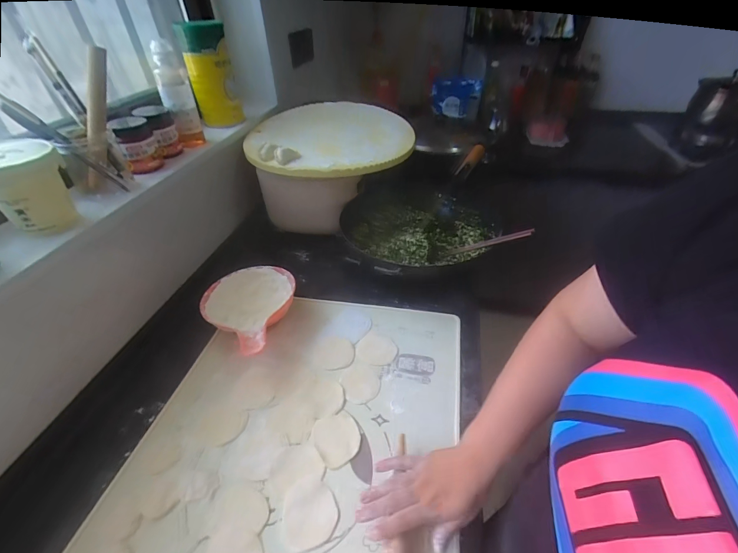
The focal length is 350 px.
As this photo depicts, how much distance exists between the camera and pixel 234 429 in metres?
0.51

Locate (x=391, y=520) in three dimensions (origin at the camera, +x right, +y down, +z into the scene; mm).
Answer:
(25, 266, 384)

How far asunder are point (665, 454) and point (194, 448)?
1.711ft

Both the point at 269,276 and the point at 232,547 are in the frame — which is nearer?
the point at 232,547

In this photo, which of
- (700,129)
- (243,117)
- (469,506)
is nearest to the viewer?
(469,506)

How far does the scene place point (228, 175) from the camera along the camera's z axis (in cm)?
82.0

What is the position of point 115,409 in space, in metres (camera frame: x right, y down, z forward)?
(-0.387, 0.204, 0.540)

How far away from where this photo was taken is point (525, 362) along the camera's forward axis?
387mm

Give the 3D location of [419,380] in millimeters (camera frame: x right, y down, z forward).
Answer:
(81, 166, 563)

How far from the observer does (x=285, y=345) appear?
2.043ft

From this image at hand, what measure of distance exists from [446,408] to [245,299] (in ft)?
1.33

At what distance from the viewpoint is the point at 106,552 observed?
1.315 feet

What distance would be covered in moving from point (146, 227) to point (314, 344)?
1.691 feet

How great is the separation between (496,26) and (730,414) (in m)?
1.64

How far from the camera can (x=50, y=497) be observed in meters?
0.45

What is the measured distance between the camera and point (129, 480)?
1.500 ft

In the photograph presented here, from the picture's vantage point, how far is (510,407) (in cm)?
38.8

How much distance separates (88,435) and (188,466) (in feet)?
0.53

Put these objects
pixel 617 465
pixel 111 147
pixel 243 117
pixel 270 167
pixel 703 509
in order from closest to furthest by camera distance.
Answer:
1. pixel 703 509
2. pixel 617 465
3. pixel 111 147
4. pixel 270 167
5. pixel 243 117

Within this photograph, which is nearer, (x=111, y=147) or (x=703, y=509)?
(x=703, y=509)

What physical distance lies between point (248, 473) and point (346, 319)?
29.2cm

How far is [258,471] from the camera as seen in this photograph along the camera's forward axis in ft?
1.52

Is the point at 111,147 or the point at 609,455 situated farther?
the point at 111,147
